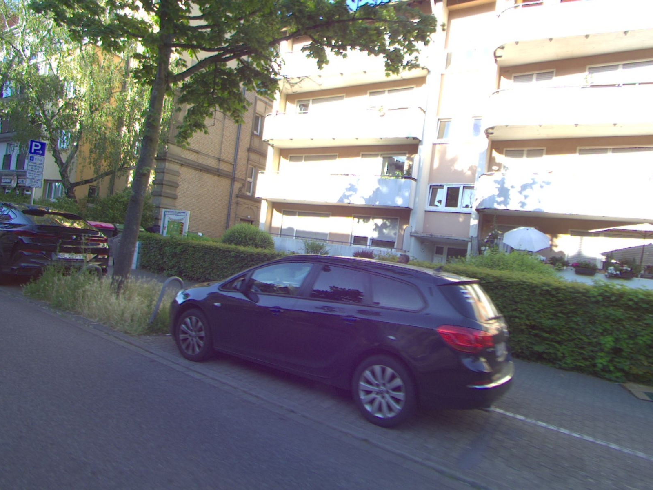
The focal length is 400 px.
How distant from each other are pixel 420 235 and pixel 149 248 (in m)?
10.0

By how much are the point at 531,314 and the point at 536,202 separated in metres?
6.85

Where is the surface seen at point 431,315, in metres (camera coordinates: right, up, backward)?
(0.98, -0.63, -3.68)

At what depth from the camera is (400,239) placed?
1699 centimetres

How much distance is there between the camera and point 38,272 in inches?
334

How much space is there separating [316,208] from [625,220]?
1242 centimetres

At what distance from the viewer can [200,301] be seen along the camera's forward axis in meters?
5.22

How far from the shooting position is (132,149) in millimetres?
19825

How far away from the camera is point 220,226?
25.2 meters

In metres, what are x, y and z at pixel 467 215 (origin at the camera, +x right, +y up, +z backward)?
(5.63, 1.11, -15.70)

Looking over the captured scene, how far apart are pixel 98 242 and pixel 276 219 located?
1199 centimetres

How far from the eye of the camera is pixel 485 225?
1501 cm

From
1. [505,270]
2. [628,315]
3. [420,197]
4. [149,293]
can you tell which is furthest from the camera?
[420,197]

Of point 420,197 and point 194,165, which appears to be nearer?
point 420,197

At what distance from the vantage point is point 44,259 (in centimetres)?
849

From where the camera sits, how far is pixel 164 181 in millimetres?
21859

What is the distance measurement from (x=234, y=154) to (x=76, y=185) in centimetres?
853

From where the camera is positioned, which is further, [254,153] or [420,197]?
[254,153]

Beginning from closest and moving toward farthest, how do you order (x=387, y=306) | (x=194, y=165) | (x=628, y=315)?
1. (x=387, y=306)
2. (x=628, y=315)
3. (x=194, y=165)

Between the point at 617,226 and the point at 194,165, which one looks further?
the point at 194,165

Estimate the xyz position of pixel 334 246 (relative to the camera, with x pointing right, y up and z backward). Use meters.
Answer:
(0.36, -0.06, -17.25)

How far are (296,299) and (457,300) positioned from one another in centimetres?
174

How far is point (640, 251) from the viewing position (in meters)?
12.3
